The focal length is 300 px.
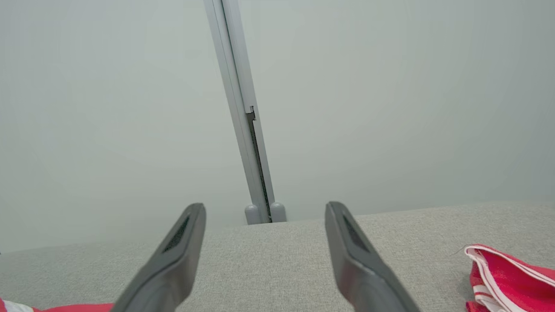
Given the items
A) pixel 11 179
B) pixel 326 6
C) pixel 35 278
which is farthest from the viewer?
pixel 11 179

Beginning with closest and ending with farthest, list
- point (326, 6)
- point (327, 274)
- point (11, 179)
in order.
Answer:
point (327, 274), point (326, 6), point (11, 179)

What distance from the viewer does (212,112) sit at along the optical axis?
2.426 feet

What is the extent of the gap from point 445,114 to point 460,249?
444 mm

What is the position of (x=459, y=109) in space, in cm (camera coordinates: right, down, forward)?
(39.9, -10.0, 68.6)

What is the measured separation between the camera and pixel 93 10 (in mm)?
689

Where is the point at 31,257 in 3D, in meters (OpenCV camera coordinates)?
(-0.453, 0.185, 0.498)

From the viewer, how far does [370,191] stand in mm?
764

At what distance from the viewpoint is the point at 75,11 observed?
27.24 inches

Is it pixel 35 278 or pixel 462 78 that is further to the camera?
pixel 462 78

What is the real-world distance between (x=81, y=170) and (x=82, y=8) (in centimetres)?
41.9

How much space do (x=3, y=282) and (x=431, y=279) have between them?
0.608 m

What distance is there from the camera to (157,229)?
85.8 centimetres

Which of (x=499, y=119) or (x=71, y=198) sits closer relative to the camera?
(x=499, y=119)

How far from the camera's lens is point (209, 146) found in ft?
2.514

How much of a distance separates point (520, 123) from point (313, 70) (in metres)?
0.471

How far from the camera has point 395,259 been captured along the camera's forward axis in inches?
12.87

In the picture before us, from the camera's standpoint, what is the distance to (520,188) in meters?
0.726

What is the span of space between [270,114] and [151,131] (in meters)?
0.315

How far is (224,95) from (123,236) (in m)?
0.550

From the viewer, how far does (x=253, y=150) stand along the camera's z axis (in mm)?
767

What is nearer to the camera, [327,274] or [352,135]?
[327,274]

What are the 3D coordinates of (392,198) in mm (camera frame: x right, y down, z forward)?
(290, 108, 764)
